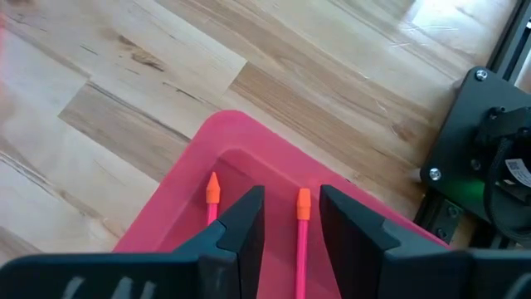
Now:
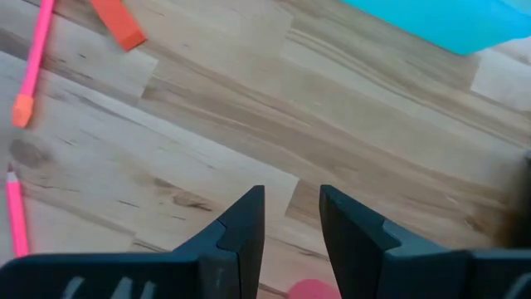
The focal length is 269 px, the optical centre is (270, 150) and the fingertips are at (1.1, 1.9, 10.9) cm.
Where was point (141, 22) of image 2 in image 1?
out of view
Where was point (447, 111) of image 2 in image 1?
[387, 34]
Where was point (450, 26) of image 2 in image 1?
out of view
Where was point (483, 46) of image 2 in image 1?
out of view
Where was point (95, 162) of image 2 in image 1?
[68, 10]
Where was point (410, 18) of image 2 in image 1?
out of view
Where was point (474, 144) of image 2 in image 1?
[409, 66]
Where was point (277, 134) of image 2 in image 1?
[235, 21]
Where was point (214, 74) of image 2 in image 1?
out of view
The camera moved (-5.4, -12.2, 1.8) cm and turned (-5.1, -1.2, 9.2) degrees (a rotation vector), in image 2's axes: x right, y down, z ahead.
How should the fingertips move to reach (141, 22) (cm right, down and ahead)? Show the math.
Match in image 1: out of view, so can't triangulate
Depth ≈ 22.3 cm
Right of the camera ≈ -10.9 cm
Down from the camera ≈ -10.7 cm
From the fingertips = (right, down, depth) - fingertips = (-10.9, -10.7, 22.3) - (1.1, 1.9, 10.9) = (-12.0, -12.6, 11.4) cm
Would closing now pinch that exact spot? no
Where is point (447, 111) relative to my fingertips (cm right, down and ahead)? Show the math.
Match in image 1: (387, 34)
Lens distortion: small
With the camera's turn undone = (387, 34) rotated by (5.1, 1.2, -9.2) degrees = (376, -16)
Disparity in y = -16 - 111 = -127 px
Pixels from centre = -16 - 150 = -166 px
Depth = (focal length · move down - pixels from centre · move ahead) / disparity = (269 · (-12.2) - (-166) · 1.8) / (-127) = (-3281.8 - (-298.8)) / (-127) = -2983 / (-127) = 23.5 cm
Right of the camera = (x - centre x) · depth / focal length = (447 - 270) · 23.5 / 269 = 15.5 cm
Down from the camera = (y - centre y) · depth / focal length = (111 - 150) · 23.5 / 269 = -3.4 cm
From the fingertips = (right, down, depth) - fingertips = (15.5, -3.4, 23.5) - (1.1, 1.9, 10.9) = (14.4, -5.3, 12.6) cm
Would closing now pinch that exact spot? no
